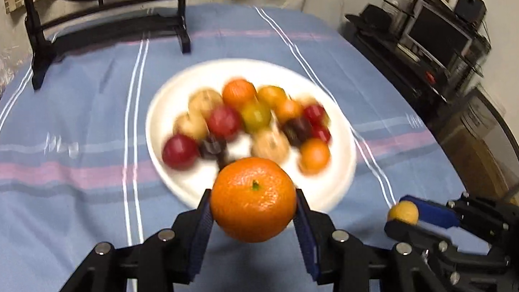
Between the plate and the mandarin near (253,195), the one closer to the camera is the mandarin.
